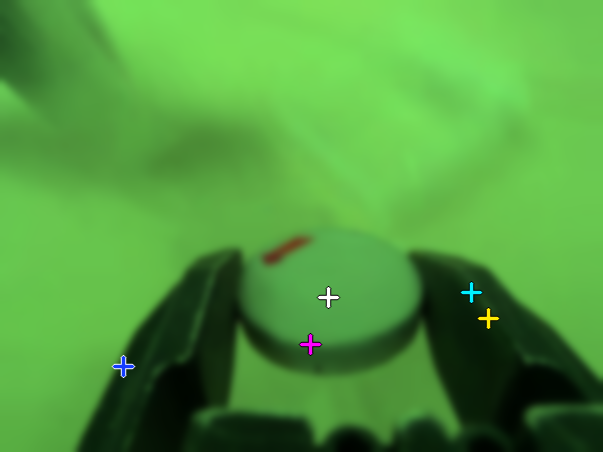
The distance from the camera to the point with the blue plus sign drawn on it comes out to 60 mm.
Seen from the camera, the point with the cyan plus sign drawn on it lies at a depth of 70 mm.
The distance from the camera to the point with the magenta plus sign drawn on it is 76 mm.
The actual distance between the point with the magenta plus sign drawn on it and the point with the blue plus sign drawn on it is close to 35 mm.
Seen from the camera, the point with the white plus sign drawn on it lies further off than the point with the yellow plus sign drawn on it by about 22 mm.
